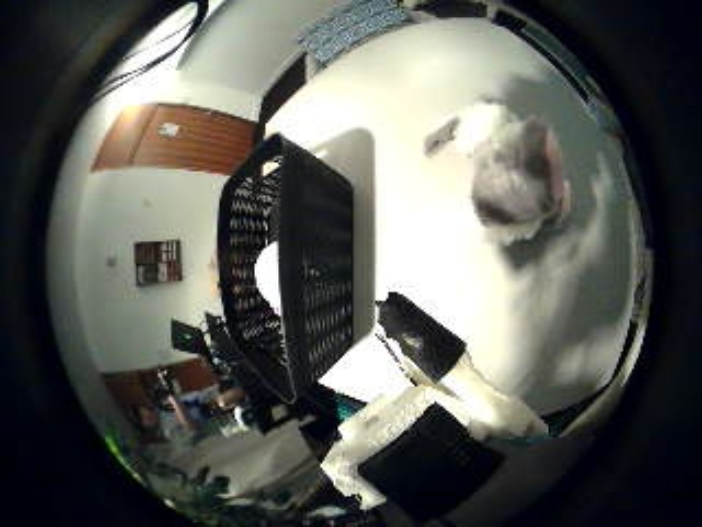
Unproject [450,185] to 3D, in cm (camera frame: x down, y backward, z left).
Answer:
(-9.0, -17.1, -12.7)

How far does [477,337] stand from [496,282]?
72mm

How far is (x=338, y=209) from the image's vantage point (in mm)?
228

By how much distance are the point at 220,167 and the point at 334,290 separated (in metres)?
2.96

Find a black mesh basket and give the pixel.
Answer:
(290,264)

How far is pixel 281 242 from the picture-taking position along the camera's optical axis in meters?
0.15

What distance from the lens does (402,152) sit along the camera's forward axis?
0.668 ft

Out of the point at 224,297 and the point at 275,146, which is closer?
the point at 275,146

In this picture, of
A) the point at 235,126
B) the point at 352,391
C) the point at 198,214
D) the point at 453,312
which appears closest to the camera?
the point at 453,312

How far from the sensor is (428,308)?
199 millimetres

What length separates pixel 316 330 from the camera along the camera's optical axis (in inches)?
7.74

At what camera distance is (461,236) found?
0.17 metres

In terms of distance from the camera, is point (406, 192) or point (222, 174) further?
point (222, 174)

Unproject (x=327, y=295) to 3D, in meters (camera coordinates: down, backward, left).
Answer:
(0.047, -0.213, 0.025)

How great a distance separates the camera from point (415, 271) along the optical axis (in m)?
0.21

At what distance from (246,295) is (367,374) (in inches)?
13.21

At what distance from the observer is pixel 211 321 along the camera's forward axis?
105.3 centimetres

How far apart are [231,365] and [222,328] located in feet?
1.50
